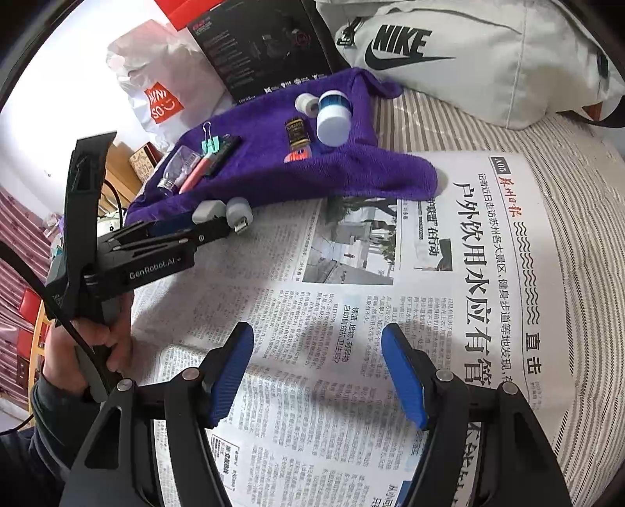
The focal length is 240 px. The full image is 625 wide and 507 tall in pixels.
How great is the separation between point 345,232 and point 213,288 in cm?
11.6

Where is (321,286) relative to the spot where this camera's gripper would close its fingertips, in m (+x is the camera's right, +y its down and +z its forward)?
(0.001, -0.023, 0.024)

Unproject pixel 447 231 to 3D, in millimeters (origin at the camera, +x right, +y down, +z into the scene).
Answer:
(83, -22, 138)

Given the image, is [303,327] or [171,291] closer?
[303,327]

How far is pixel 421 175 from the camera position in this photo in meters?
0.144

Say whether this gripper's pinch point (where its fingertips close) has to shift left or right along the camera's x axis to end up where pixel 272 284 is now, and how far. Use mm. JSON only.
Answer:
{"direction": "left", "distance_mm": 33}

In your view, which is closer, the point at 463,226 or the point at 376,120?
the point at 463,226

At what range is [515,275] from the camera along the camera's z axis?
0.355 ft

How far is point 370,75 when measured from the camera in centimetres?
22.5

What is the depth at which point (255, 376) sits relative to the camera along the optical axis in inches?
4.92

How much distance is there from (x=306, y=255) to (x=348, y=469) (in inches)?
5.53

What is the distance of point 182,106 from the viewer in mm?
330

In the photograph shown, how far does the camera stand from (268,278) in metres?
0.171

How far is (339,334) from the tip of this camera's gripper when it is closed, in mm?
13

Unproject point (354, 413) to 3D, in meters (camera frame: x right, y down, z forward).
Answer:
(0.019, 0.076, 0.105)

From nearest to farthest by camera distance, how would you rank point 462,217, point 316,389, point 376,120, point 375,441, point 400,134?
point 375,441 < point 316,389 < point 462,217 < point 400,134 < point 376,120

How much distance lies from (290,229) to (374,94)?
0.226 m

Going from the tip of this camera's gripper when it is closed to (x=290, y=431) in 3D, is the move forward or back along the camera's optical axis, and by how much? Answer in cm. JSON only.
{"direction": "back", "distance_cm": 1.9}

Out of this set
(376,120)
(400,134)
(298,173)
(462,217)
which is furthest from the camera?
(376,120)

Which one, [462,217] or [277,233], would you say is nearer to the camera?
[462,217]

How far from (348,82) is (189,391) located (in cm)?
33.5

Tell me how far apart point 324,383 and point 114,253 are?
161mm

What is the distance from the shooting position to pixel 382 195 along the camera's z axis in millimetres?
169

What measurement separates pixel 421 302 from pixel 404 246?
0.039 meters

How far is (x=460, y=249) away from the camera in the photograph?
0.129 metres

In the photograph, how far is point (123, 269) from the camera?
11.2 cm

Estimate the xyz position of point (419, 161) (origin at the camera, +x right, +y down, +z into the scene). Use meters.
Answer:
(0.069, -0.070, 0.142)
